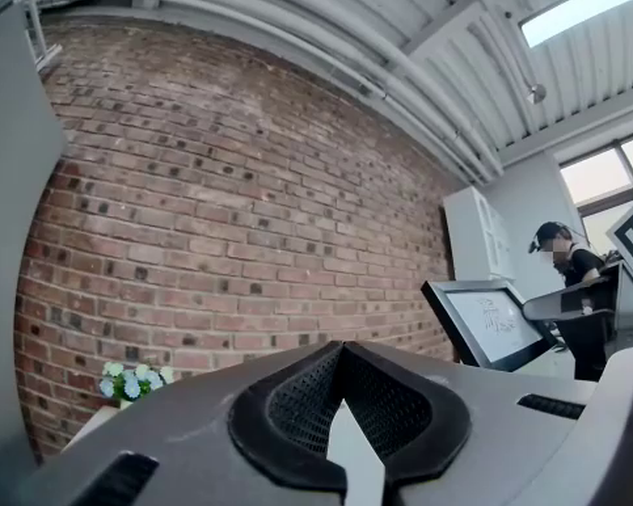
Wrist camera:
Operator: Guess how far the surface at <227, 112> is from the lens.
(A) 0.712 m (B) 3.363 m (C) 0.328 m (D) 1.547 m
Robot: A
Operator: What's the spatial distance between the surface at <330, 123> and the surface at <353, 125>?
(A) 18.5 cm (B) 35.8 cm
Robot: A
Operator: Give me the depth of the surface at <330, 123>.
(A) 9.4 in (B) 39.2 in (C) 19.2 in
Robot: B
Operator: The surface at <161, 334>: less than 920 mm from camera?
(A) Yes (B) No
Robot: A
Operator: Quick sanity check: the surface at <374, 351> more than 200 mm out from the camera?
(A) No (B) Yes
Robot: A
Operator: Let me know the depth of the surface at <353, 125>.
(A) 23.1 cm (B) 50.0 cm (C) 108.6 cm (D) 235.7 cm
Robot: C
